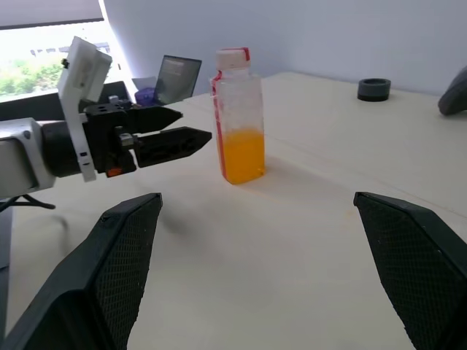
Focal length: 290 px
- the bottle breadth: 2 inches.
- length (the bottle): 6 inches.
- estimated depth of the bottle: 12 inches.
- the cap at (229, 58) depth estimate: 12 inches.
